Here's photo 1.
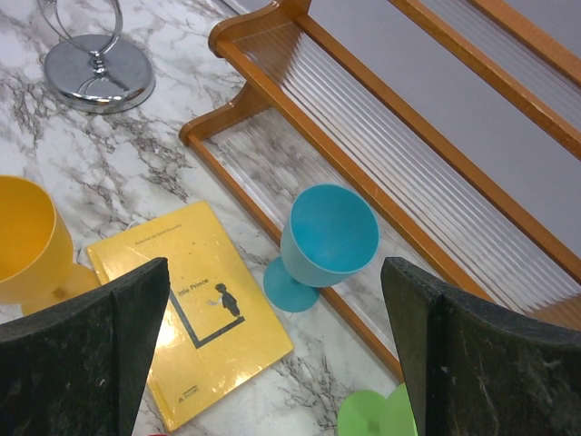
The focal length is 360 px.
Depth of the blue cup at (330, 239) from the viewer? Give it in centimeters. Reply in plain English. The range from the camera to the blue cup at (330, 239) is 36.8 centimeters.
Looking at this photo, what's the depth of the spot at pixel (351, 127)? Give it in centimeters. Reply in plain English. The spot at pixel (351, 127) sits 45.1 centimeters from the camera.
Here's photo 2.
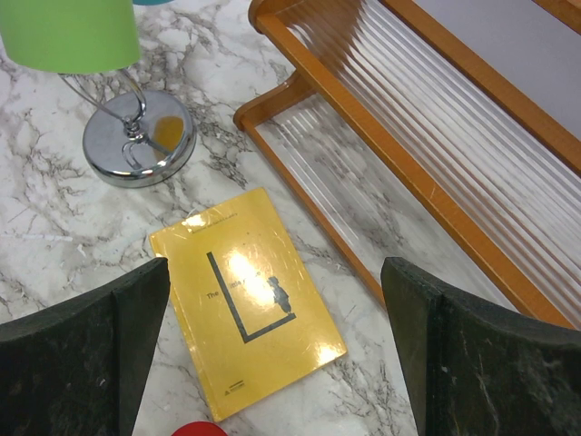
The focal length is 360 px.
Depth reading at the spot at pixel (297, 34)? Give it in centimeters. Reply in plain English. The estimated depth of the spot at pixel (297, 34) from the camera is 39.8 centimeters.
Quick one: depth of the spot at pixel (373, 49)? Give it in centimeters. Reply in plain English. In this image, the depth of the spot at pixel (373, 49) is roughly 48.8 centimeters.
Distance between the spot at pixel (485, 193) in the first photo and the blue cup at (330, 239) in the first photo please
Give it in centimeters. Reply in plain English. Measured in 3D, the distance from the spot at pixel (485, 193) in the first photo to the blue cup at (330, 239) in the first photo is 18.0 centimeters.
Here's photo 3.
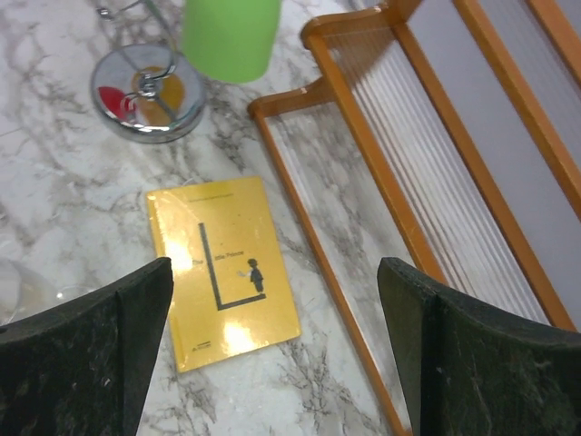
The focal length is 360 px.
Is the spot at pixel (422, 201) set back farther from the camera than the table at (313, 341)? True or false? true
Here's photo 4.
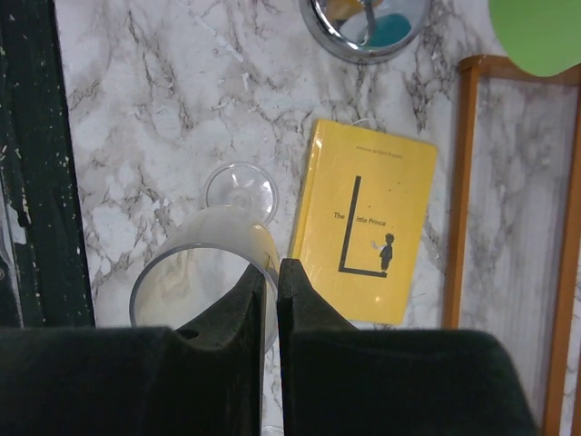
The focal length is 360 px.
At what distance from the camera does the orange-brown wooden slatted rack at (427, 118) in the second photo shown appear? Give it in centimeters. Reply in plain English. The estimated depth of the orange-brown wooden slatted rack at (427, 118) in the second photo shown from the camera is 49.7 centimeters.
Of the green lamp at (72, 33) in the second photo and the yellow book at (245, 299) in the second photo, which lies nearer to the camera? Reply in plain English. Looking at the green lamp at (72, 33) in the second photo and the yellow book at (245, 299) in the second photo, what sits nearer the lens is the green lamp.
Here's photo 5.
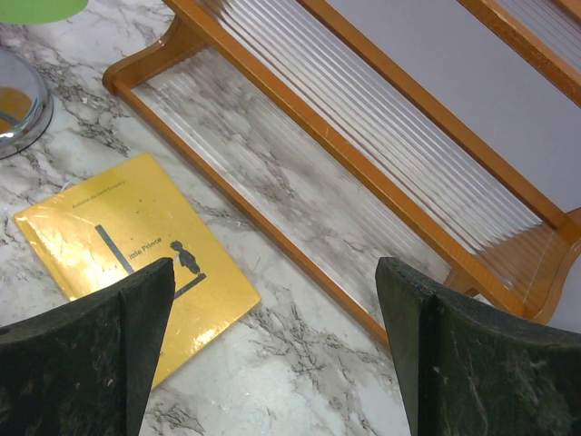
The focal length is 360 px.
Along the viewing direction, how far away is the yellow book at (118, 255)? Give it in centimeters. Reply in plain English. The camera sees the yellow book at (118, 255) at a depth of 35.9 centimeters.
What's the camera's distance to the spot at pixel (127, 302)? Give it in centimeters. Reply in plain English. Along the camera's viewing axis, the spot at pixel (127, 302) is 10.3 centimeters out.
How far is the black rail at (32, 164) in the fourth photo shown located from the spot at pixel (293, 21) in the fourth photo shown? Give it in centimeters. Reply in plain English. Measured point to point, the black rail at (32, 164) in the fourth photo shown and the spot at pixel (293, 21) in the fourth photo shown are 30.2 centimeters apart.
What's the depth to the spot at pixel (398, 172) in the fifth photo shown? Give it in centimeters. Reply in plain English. The camera is separated from the spot at pixel (398, 172) in the fifth photo shown by 52.8 centimeters.
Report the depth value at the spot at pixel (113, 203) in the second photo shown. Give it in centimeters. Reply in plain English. The camera is separated from the spot at pixel (113, 203) in the second photo shown by 44.8 centimeters.
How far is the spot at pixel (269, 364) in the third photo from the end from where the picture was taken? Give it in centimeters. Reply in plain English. The picture puts the spot at pixel (269, 364) in the third photo from the end at a depth of 43.2 centimeters.
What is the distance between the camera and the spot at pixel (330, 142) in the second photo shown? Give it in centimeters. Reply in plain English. From the look of it, the spot at pixel (330, 142) in the second photo shown is 48.2 centimeters from the camera.
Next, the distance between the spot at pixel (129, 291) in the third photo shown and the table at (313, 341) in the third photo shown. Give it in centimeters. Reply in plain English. The spot at pixel (129, 291) in the third photo shown and the table at (313, 341) in the third photo shown sit about 38.0 centimeters from each other.
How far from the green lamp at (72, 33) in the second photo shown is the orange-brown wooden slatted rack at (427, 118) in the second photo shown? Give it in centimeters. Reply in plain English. From the orange-brown wooden slatted rack at (427, 118) in the second photo shown to the green lamp at (72, 33) in the second photo shown it is 42.9 centimeters.
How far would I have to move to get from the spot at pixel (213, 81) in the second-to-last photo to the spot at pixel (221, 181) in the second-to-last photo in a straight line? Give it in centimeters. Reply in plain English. The vector from the spot at pixel (213, 81) in the second-to-last photo to the spot at pixel (221, 181) in the second-to-last photo has a length of 10.4 centimeters.
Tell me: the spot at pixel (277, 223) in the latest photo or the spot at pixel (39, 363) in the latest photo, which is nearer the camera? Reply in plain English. Of the spot at pixel (277, 223) in the latest photo and the spot at pixel (39, 363) in the latest photo, the camera is closer to the spot at pixel (39, 363) in the latest photo.
